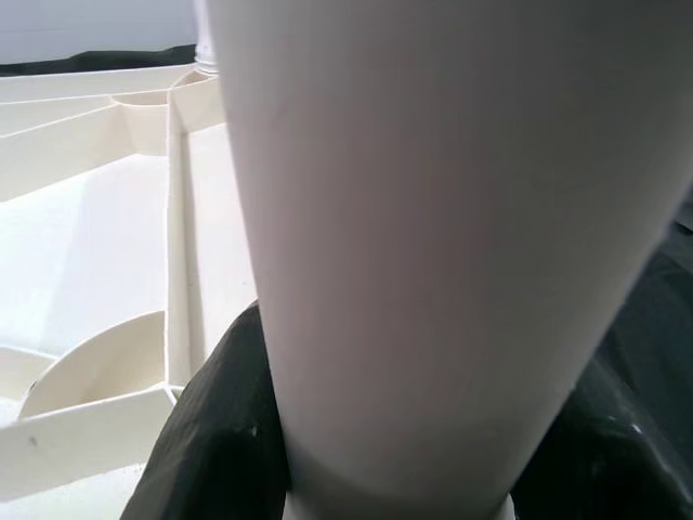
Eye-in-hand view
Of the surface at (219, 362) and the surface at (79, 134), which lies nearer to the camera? the surface at (219, 362)
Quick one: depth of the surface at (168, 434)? roughly 5.7 cm
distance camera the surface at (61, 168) roughly 24.4 cm
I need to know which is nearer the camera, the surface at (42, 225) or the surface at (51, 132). the surface at (42, 225)
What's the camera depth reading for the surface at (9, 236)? roughly 20.3 cm
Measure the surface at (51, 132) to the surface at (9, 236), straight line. roughly 7.8 cm
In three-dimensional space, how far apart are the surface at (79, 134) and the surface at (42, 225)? roughly 7.2 cm
